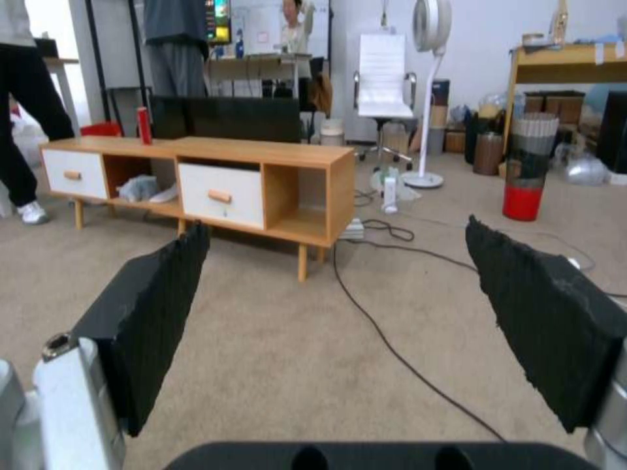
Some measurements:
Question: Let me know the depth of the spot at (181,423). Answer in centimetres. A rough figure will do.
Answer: Approximately 76 cm

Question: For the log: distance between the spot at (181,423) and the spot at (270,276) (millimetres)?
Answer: Approximately 609 mm

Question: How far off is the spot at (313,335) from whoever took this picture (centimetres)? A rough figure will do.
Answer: Approximately 102 cm

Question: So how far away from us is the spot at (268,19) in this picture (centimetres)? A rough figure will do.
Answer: Approximately 240 cm

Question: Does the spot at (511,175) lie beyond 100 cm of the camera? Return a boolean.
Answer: True

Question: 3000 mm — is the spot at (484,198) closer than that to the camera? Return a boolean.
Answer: True

